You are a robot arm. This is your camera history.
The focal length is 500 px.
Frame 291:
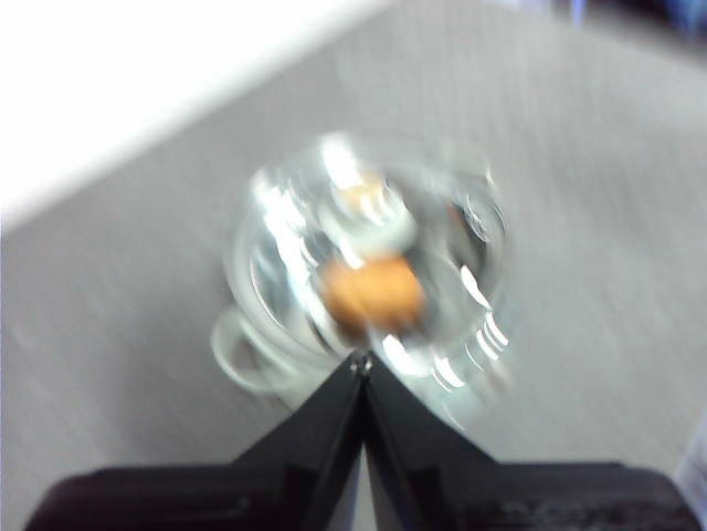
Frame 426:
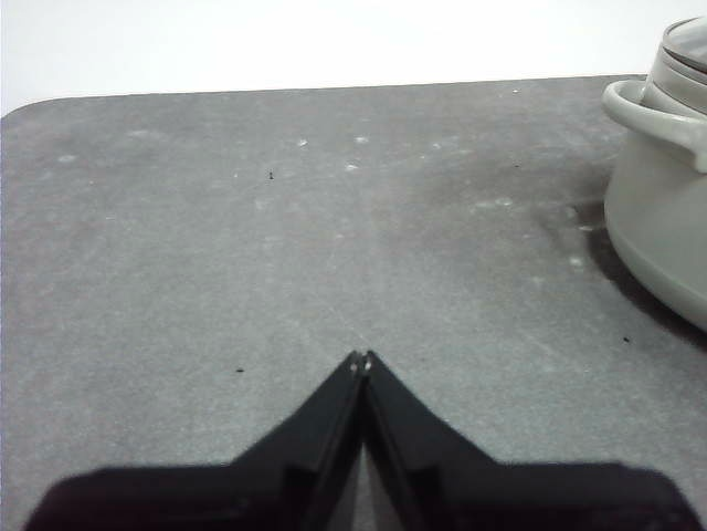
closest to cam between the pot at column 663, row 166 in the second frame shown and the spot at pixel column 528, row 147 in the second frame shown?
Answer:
The pot at column 663, row 166 in the second frame shown.
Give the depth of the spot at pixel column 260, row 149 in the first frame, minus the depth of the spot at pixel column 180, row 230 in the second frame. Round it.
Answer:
13 in.
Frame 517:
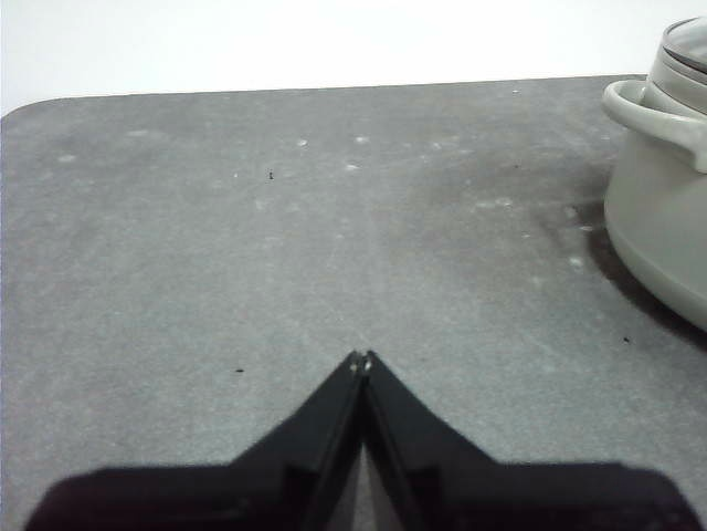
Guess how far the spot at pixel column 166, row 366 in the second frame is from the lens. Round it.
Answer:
11 in.
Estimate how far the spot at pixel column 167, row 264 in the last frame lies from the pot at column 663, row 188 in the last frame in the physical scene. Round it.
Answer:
12 in.
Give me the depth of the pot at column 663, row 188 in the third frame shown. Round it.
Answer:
11 in.
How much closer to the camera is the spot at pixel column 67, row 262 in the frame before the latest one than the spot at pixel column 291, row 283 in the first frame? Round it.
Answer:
4 in.
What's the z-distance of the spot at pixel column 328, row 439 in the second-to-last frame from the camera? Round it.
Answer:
3 in.
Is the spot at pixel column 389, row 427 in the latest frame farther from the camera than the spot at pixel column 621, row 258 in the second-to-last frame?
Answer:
No.
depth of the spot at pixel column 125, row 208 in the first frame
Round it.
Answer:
26 in.
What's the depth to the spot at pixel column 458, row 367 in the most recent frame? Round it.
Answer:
11 in.
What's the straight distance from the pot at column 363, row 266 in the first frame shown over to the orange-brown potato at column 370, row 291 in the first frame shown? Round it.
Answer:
1 in.
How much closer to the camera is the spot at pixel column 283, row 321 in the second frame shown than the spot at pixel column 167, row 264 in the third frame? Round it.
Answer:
2 in.
